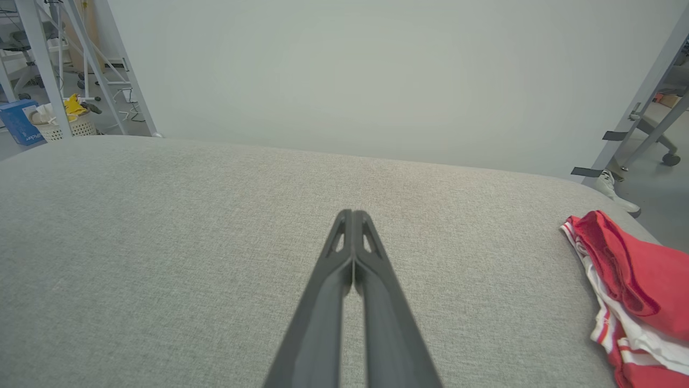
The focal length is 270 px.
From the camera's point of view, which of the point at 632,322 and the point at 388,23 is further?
the point at 388,23

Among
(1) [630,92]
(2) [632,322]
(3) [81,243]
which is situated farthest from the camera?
(1) [630,92]

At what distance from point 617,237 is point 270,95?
0.671 m

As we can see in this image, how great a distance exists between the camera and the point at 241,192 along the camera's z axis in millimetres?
348

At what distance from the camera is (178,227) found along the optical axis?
292 mm

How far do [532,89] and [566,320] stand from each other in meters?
0.490

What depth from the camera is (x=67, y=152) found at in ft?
1.487

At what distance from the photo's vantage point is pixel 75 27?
1094 mm

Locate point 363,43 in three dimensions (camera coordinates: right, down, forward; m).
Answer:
(0.045, -0.311, 0.543)

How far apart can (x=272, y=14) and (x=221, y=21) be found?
4.96 inches

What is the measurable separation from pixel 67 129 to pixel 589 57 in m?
1.705

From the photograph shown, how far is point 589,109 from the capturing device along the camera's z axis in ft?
1.729

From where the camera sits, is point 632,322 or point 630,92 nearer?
point 632,322

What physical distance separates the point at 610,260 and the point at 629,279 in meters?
0.030

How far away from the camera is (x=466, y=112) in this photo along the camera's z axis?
0.581 metres

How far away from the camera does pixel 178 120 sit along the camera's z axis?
770mm

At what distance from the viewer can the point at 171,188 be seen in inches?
13.82

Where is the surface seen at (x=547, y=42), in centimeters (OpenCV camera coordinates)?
(38.7, -28.4, 47.8)

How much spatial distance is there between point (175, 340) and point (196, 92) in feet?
2.237

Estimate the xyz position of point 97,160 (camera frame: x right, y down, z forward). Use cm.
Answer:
(-40.0, -5.5, 41.9)

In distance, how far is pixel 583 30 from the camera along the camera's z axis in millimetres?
453

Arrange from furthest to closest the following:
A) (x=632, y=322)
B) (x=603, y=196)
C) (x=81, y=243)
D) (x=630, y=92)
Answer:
(x=630, y=92) > (x=603, y=196) > (x=81, y=243) > (x=632, y=322)
